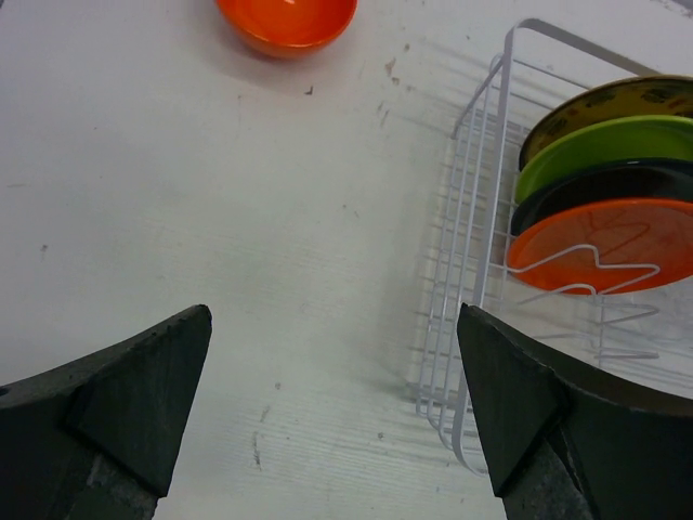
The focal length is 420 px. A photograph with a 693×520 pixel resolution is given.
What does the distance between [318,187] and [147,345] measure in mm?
264

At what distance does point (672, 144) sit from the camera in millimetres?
285

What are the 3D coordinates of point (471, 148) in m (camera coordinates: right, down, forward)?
(0.113, -0.109, 0.402)

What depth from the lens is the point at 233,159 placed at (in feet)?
1.11

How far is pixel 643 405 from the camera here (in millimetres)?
64

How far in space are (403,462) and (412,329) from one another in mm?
107

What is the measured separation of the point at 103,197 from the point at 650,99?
0.41m

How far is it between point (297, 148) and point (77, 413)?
0.30 meters

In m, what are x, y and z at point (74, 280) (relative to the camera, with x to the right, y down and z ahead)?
(-0.198, 0.012, 0.296)

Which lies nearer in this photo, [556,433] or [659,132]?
[556,433]

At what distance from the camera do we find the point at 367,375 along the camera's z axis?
34.4 cm

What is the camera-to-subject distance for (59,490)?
0.244 ft

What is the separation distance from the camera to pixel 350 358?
1.121 feet

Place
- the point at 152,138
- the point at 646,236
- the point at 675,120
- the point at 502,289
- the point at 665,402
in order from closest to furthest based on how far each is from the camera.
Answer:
the point at 665,402 → the point at 675,120 → the point at 646,236 → the point at 152,138 → the point at 502,289

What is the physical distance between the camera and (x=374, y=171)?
0.37 meters

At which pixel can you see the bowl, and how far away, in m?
(287, 18), 0.349 m

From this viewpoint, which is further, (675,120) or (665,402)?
(675,120)

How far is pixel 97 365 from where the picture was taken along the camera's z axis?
0.09 meters
